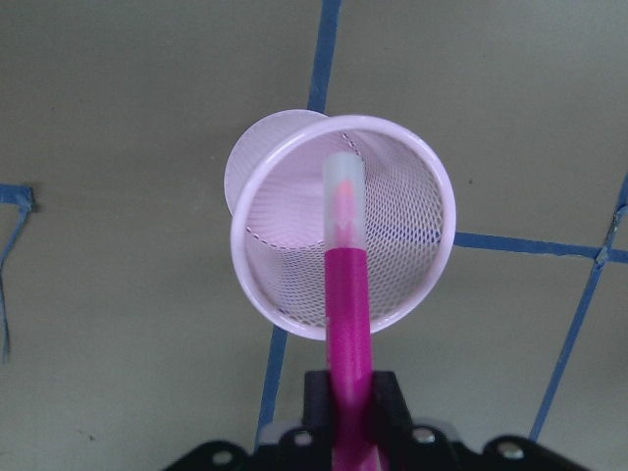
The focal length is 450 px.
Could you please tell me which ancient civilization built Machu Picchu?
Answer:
The Inca
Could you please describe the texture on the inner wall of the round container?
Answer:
A fine mesh pattern
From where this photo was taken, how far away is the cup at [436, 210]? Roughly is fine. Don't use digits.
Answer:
nineteen centimetres
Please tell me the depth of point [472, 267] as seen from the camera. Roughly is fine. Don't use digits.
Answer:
thirty-two centimetres
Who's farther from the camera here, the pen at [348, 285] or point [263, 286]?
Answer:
point [263, 286]
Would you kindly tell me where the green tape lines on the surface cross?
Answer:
The tape lines are blue, not green.
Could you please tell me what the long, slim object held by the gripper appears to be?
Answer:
It appears to be a marker or highlighter pen.
